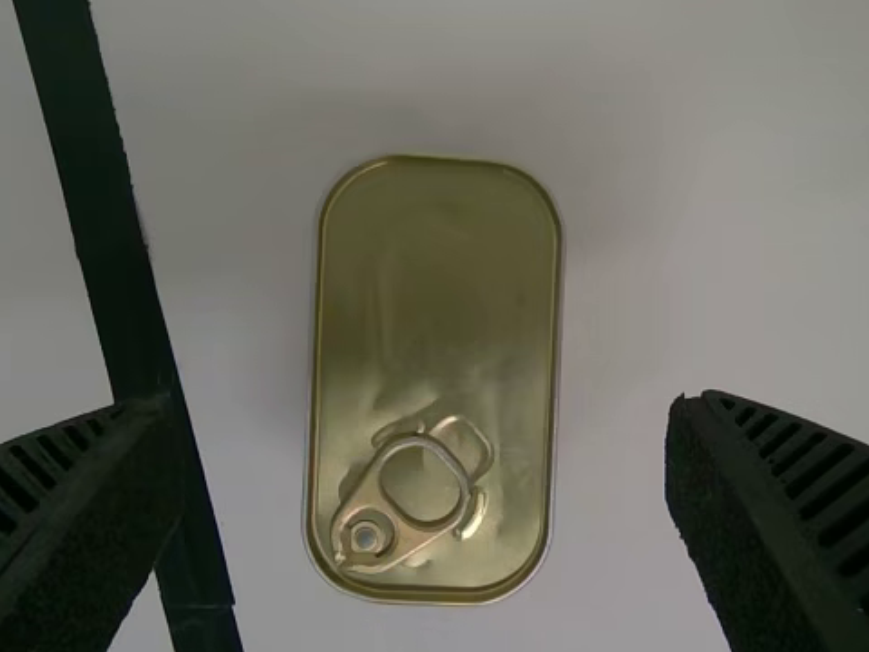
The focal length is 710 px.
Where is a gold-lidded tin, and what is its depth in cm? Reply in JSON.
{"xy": [440, 297], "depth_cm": 16.1}
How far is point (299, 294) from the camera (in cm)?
20.5
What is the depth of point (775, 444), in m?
0.097
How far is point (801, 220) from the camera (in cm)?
21.8
